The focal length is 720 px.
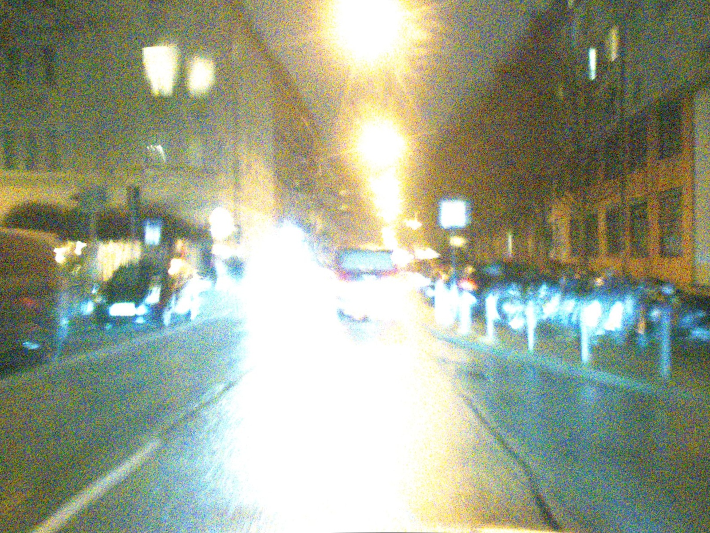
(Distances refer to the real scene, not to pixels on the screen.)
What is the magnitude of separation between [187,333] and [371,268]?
6.27 meters

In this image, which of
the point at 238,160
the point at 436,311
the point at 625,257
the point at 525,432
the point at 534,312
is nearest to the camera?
the point at 525,432

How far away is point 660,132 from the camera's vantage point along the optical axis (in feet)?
95.3

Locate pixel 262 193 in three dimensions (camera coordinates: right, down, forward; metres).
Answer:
(-6.47, -4.88, 50.51)

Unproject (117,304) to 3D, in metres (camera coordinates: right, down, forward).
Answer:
(-5.34, 0.80, 16.39)

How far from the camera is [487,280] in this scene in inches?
724

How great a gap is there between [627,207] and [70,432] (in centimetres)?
3057

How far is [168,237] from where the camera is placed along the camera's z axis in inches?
1242

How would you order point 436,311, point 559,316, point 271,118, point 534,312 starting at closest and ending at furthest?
point 534,312 < point 559,316 < point 436,311 < point 271,118

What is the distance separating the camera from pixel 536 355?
1123cm

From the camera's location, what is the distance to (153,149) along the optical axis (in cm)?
3322

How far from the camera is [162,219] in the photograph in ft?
103

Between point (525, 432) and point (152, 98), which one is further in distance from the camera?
point (152, 98)

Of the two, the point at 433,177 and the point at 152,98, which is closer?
the point at 433,177

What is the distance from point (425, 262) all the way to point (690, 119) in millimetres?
13715

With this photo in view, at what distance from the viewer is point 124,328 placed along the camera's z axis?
53.8 feet

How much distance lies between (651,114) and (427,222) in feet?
51.5

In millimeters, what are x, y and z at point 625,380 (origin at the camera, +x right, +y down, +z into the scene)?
(3475, 1396, 9080)

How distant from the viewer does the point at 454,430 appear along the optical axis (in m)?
6.62

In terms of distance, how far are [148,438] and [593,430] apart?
162 inches

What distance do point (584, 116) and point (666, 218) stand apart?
608cm

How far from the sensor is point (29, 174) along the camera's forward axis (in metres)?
34.0
